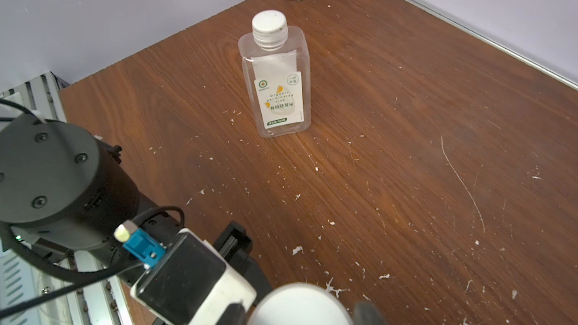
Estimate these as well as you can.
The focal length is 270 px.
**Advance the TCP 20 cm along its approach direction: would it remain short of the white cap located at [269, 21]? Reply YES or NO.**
YES.

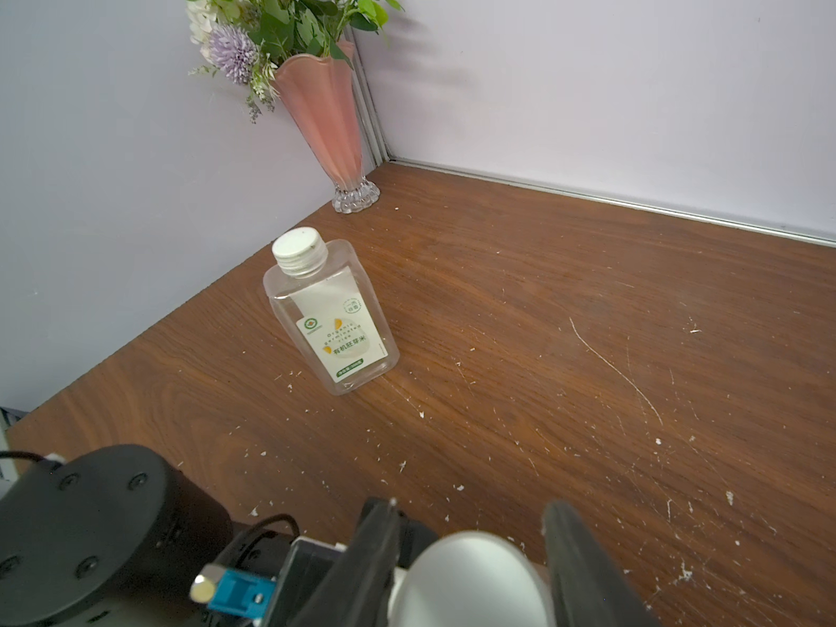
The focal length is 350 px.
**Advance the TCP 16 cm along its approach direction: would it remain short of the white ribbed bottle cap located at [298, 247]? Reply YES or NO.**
YES.

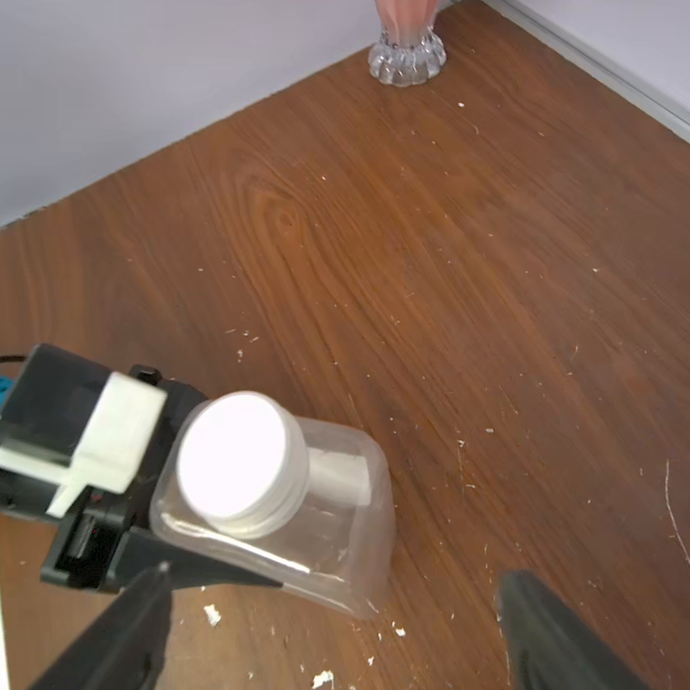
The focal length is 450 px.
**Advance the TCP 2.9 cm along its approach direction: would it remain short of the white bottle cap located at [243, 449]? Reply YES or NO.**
YES.

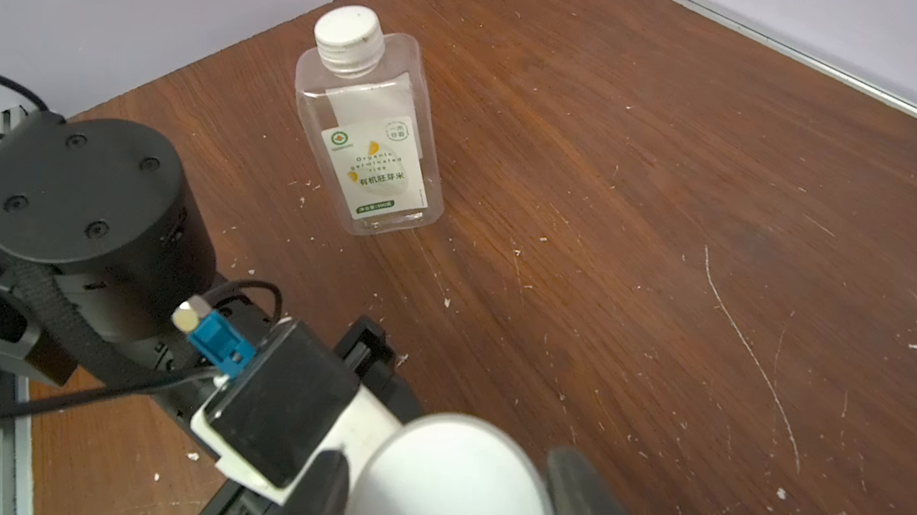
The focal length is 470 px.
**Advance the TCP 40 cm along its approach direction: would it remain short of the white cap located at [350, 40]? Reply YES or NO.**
NO.

